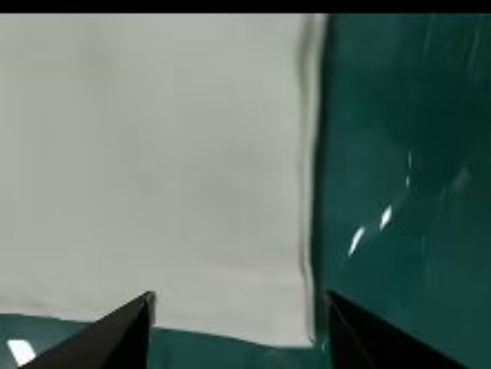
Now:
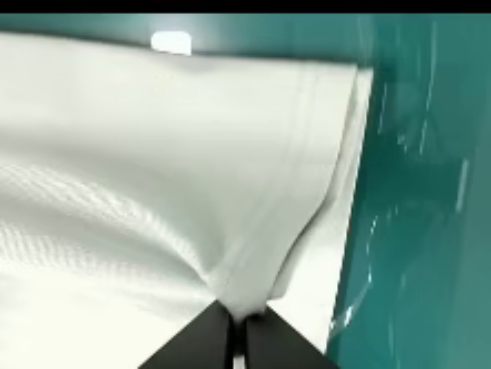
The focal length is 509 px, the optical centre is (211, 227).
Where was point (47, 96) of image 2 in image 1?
out of view
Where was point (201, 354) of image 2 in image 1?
on the gripper
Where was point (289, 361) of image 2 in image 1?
on the gripper
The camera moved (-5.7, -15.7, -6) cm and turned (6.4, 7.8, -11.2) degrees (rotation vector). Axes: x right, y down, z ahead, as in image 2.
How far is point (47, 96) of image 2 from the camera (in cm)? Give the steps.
Same point in image 1: out of view, so can't triangulate
Estimated depth ≈ 22.4 cm
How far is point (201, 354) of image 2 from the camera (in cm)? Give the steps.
Same point in image 1: it moves with the camera, so can't triangulate
Estimated depth ≈ 11.9 cm
